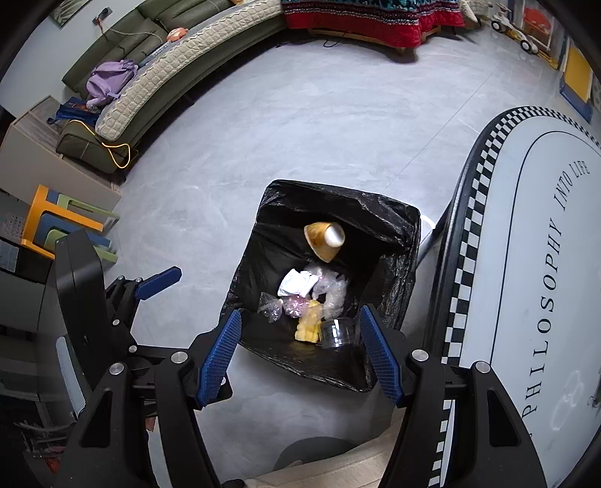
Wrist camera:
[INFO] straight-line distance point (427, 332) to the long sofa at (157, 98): 1504 mm
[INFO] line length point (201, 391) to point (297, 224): 469 mm
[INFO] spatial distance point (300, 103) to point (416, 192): 622 mm
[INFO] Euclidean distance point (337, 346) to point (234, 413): 416 mm
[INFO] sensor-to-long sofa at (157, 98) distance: 899 mm
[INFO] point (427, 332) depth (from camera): 165 mm
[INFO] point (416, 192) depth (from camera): 610 mm
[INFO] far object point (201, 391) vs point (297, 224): Point (297, 224)
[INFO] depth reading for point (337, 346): 495 mm
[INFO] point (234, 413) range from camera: 572 mm
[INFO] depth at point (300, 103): 844 mm
